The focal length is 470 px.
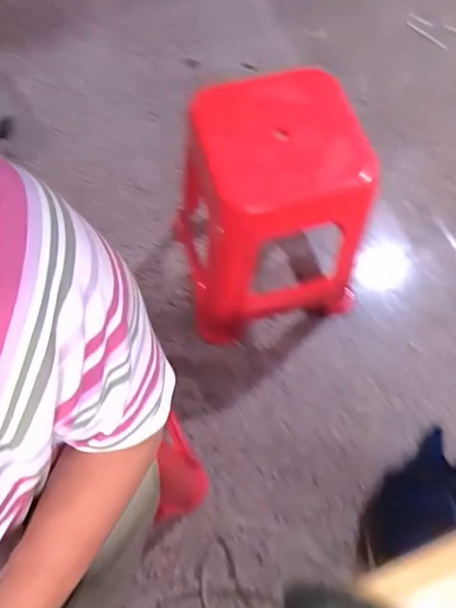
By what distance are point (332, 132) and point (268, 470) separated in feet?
2.425

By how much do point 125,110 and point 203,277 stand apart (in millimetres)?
689

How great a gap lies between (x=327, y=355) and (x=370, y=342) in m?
0.119

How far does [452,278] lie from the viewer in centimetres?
129.9

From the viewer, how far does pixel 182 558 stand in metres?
1.007

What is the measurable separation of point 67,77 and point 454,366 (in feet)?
4.598

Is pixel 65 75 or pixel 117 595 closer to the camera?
pixel 117 595

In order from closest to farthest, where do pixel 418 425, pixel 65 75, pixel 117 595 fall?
1. pixel 117 595
2. pixel 418 425
3. pixel 65 75

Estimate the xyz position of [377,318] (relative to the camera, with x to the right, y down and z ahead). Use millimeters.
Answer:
(391, 37, 1225)

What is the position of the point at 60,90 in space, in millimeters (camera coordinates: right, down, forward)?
(-529, -675, 1473)

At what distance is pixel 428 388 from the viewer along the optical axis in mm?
1124

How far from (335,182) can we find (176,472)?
1.935ft

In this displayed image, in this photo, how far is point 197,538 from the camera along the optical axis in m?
1.023

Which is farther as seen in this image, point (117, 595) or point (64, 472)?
point (117, 595)

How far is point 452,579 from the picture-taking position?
38.7 cm

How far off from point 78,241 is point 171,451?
25.97 inches

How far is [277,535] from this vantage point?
1012 millimetres

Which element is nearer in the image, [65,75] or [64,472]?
[64,472]

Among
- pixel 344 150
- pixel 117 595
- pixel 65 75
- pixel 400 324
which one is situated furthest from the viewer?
pixel 65 75

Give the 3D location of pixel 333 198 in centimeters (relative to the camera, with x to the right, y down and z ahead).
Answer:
(18.8, -18.7, 83.0)

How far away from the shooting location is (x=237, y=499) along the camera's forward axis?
1.054 meters

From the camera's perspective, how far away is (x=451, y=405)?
110.5cm

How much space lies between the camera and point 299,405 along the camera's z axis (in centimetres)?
112.3
